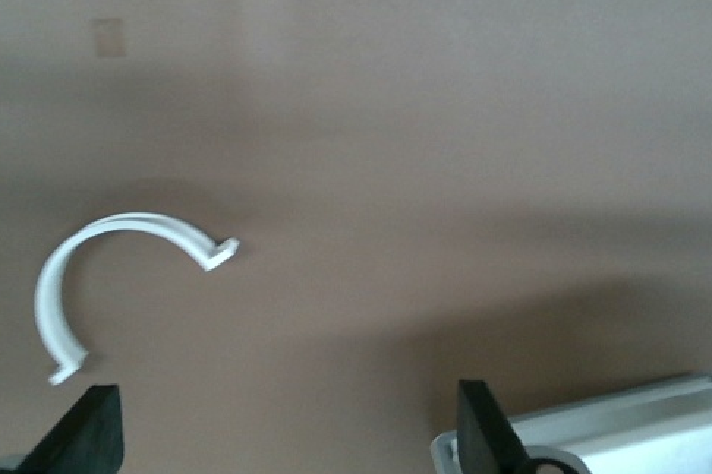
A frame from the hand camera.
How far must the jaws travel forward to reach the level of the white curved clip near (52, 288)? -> 12.0 in
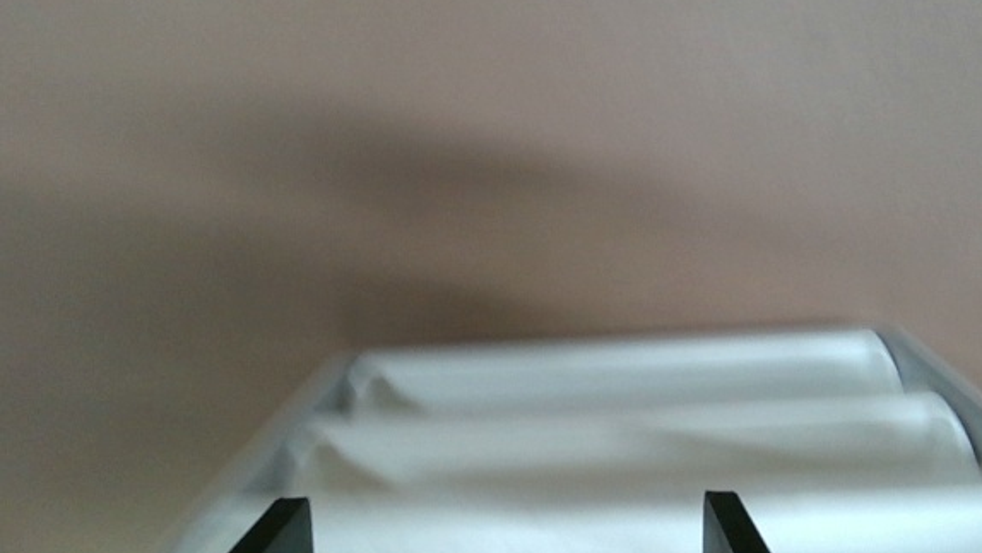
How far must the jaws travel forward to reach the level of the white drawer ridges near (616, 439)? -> 3.7 in
